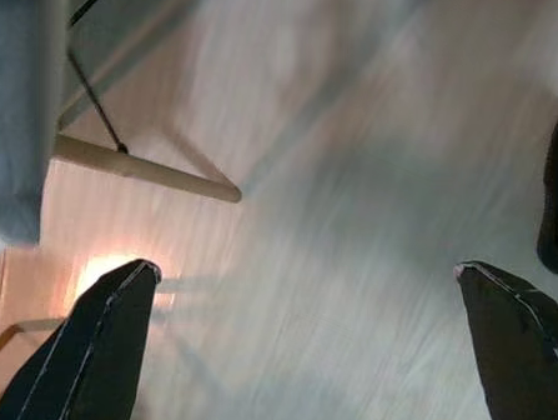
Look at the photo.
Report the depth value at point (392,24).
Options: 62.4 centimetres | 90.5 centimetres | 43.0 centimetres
62.4 centimetres
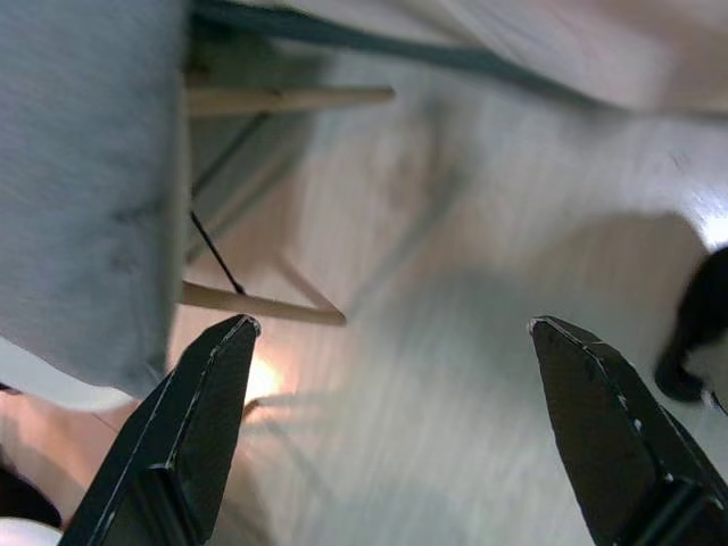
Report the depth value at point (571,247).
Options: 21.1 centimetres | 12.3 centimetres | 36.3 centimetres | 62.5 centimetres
62.5 centimetres
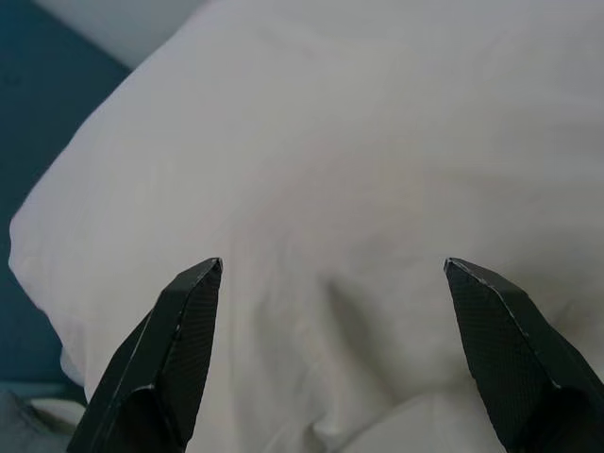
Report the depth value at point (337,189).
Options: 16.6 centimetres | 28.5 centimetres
16.6 centimetres
